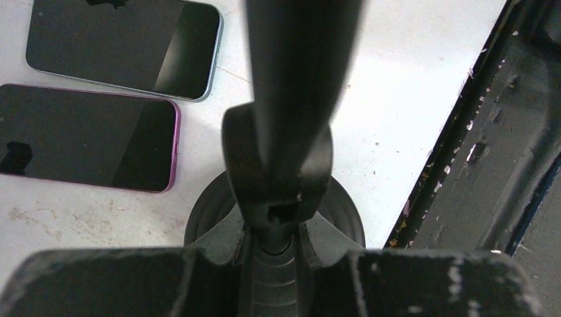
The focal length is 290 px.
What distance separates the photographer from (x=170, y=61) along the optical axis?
20.6cm

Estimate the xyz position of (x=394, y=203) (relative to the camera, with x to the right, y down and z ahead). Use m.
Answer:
(0.078, 0.031, 0.198)

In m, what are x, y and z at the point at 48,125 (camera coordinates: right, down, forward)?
(-0.180, -0.026, 0.216)

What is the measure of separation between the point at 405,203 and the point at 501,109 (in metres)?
0.089

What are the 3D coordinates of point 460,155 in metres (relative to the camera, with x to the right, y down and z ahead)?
(0.120, -0.002, 0.191)

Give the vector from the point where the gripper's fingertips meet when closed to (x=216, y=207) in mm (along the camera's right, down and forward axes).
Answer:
(-42, 14, 41)

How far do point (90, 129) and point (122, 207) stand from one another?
6.3 cm

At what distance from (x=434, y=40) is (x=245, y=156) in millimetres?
190

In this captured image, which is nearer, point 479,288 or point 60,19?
point 479,288

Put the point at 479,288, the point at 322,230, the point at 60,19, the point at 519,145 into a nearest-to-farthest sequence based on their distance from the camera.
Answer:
the point at 479,288 → the point at 322,230 → the point at 519,145 → the point at 60,19

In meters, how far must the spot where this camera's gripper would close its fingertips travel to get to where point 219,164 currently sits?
0.076

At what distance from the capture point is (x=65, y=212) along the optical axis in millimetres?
223

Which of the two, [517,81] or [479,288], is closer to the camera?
[479,288]

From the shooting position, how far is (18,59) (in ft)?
0.741

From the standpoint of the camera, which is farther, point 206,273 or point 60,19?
point 60,19

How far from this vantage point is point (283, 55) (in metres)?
0.044

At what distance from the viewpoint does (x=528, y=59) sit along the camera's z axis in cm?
18.5

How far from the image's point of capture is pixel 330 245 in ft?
0.246

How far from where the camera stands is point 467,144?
190mm

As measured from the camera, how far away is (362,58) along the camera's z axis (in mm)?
199

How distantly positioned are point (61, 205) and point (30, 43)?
0.127m

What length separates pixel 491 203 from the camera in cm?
18.8

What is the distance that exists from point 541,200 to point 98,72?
0.322m

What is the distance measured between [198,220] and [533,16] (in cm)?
25.9

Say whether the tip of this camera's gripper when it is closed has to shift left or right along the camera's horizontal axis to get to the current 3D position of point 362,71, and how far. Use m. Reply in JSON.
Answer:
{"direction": "right", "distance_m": 0.059}

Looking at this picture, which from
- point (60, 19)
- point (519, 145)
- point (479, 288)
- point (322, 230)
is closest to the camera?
point (479, 288)

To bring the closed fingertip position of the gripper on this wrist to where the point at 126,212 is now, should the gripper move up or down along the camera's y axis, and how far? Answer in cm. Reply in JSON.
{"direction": "down", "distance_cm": 2.3}
